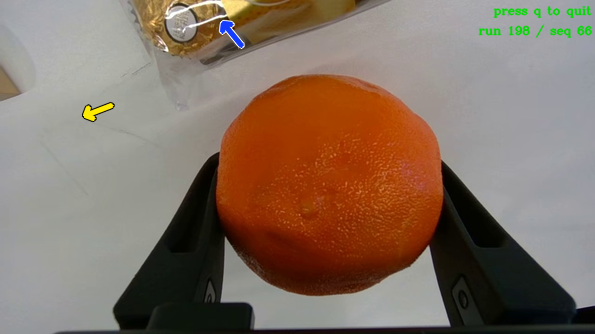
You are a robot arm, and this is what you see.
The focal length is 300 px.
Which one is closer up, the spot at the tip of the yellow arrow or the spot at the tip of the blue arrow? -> spot at the tip of the blue arrow
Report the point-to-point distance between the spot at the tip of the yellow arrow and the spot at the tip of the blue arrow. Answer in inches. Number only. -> 3.8
